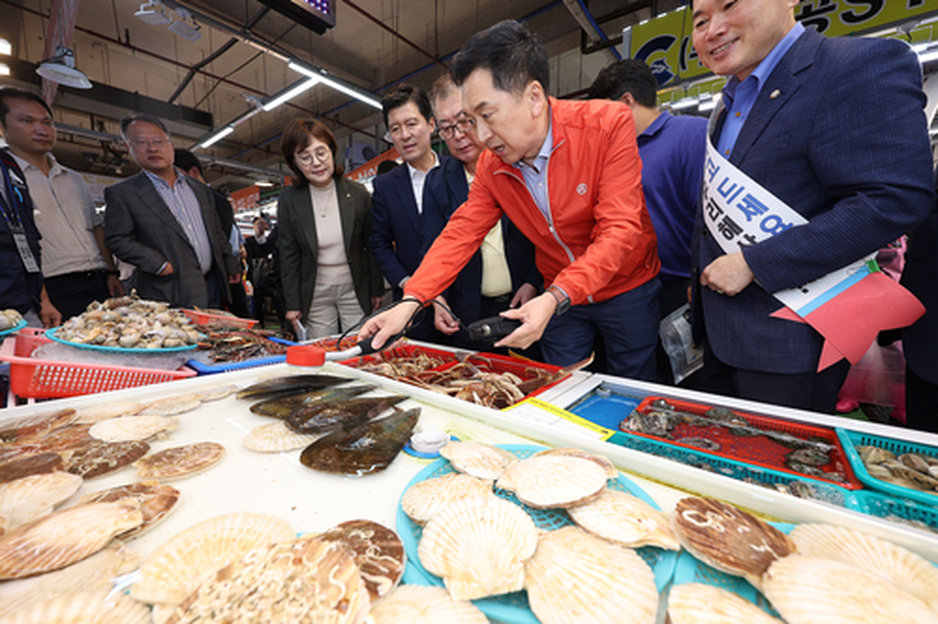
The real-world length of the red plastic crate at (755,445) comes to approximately 15.4 in.
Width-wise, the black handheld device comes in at 2.0 in.
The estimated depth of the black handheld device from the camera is 39.8 in.
